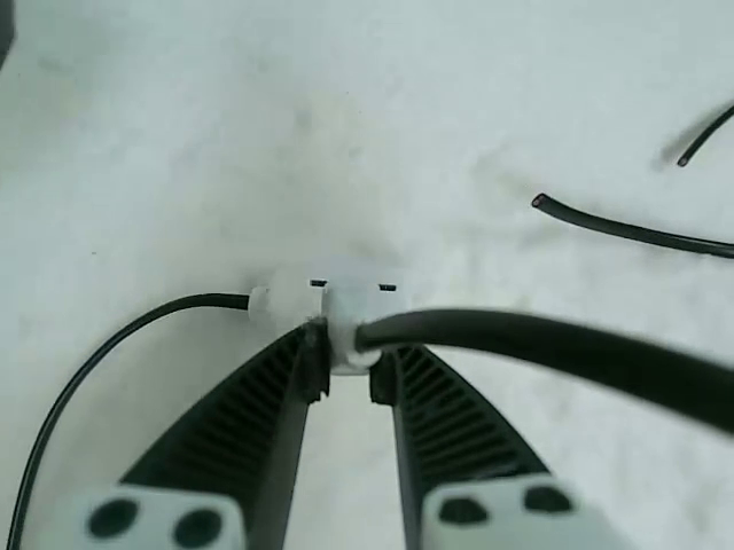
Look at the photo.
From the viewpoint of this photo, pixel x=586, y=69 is 21 cm away.
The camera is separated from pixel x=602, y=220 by 18 cm.
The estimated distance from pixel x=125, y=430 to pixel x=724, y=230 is 23 cm.
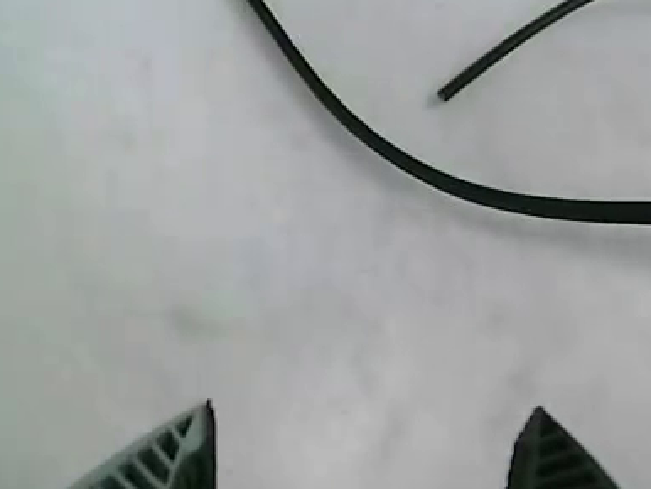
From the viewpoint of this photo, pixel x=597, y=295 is 17 cm away.
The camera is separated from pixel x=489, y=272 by 17 cm.
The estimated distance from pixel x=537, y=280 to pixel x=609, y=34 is 6 cm.
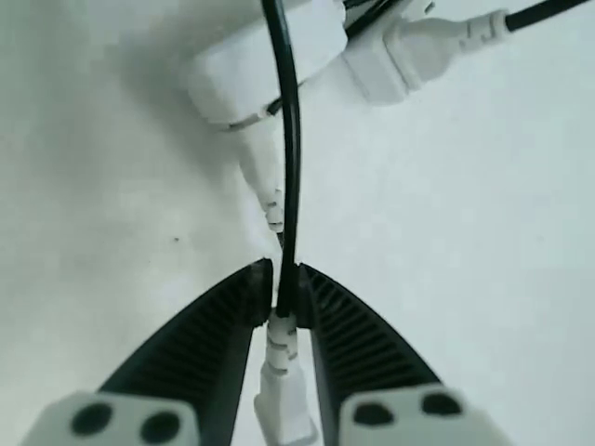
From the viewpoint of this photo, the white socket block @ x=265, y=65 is 13 cm away.
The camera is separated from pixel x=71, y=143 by 13 cm.
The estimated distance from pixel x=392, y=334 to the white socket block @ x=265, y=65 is 9 cm.
